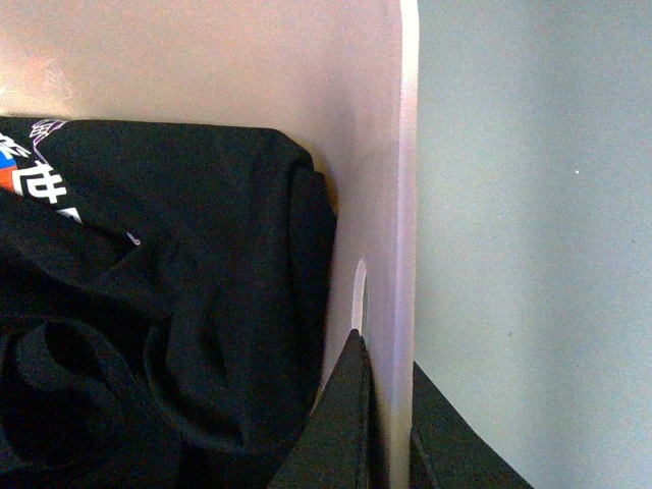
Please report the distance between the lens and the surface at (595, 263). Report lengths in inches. Around 12.8 inches
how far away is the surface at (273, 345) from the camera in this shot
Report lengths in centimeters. Around 18.8 centimeters
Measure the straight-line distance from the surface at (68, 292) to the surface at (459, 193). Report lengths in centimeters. Around 28.1 centimeters
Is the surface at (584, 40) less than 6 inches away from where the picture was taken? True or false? False
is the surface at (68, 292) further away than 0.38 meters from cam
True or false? False
